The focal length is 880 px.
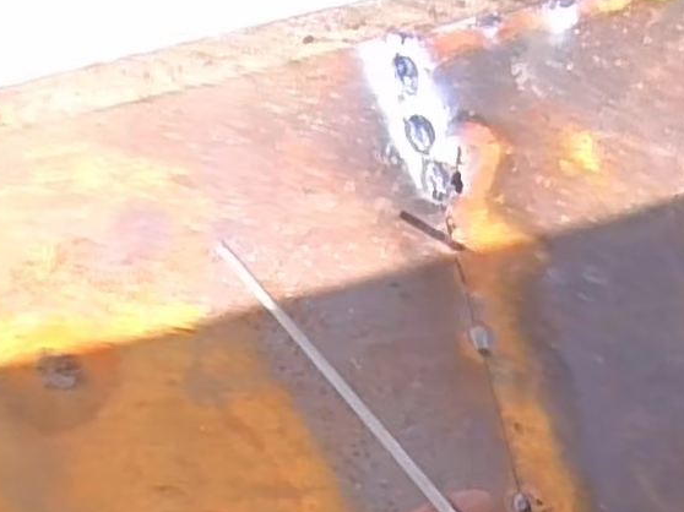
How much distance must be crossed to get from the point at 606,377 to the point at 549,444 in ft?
0.15

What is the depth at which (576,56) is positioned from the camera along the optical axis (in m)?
0.53

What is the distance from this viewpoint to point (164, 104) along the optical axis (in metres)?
0.54

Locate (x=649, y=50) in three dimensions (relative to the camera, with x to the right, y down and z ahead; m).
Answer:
(0.186, -0.124, 0.523)

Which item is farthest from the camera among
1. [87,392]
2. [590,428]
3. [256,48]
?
[256,48]

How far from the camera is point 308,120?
20.93 inches

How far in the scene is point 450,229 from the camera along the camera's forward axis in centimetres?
50.1

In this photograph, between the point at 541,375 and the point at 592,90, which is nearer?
the point at 541,375

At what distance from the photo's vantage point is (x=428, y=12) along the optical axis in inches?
22.15

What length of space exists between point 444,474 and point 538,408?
62 mm

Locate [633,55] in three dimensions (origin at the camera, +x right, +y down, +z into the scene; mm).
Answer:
(176, -121, 523)

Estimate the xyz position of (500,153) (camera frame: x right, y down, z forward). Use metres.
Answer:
(0.094, -0.060, 0.515)

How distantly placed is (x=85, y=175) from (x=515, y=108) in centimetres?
25.8

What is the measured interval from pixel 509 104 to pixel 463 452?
0.21 m

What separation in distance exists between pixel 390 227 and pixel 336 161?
53 mm

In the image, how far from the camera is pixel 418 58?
0.53m

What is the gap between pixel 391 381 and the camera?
492 millimetres

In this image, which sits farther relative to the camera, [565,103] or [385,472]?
[565,103]

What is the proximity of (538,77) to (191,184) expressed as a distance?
215mm

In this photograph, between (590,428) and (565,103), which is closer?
(590,428)

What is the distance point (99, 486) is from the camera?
0.49m

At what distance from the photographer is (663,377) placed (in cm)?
46.0

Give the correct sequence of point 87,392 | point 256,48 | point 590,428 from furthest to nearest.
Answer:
point 256,48 → point 87,392 → point 590,428
